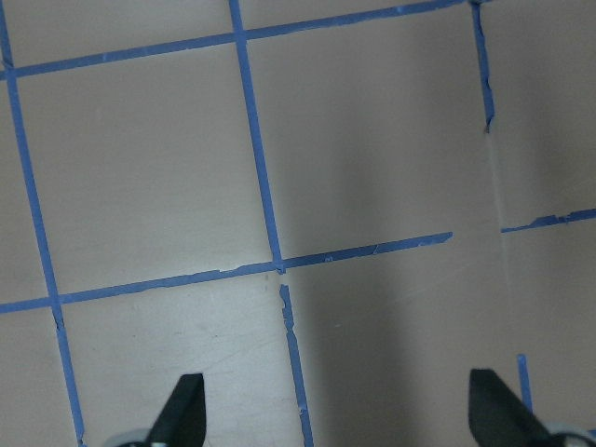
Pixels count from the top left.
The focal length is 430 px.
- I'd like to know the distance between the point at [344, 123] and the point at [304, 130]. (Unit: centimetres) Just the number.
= 4.1
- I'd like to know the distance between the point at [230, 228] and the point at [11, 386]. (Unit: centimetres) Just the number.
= 29.1
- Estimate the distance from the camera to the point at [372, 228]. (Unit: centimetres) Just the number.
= 45.6
